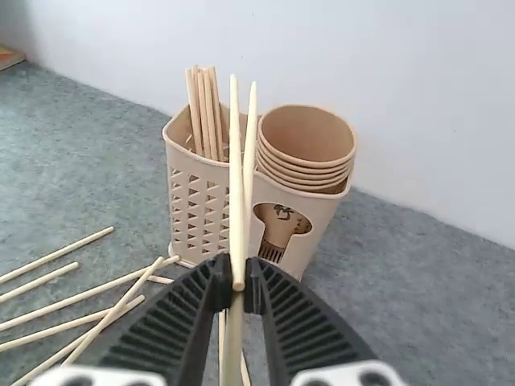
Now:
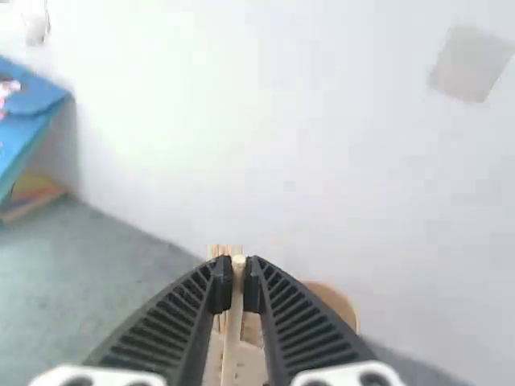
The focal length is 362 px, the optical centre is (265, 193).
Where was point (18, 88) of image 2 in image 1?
out of view
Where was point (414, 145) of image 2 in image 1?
out of view
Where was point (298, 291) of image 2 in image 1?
on the gripper
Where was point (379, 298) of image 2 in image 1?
[375, 150]
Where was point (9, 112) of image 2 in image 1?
out of view
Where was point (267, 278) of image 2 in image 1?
on the gripper
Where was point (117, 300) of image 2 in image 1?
[95, 165]
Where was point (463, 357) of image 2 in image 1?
[458, 203]
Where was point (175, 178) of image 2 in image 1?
[142, 27]
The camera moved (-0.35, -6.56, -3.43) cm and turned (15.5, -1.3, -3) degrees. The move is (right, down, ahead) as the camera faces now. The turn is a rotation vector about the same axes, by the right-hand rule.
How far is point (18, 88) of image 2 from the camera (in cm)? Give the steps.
Match in image 1: out of view, so can't triangulate
Estimated depth ≈ 52.5 cm
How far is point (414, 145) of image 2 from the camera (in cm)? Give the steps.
Match in image 1: out of view, so can't triangulate
Estimated depth ≈ 39.5 cm
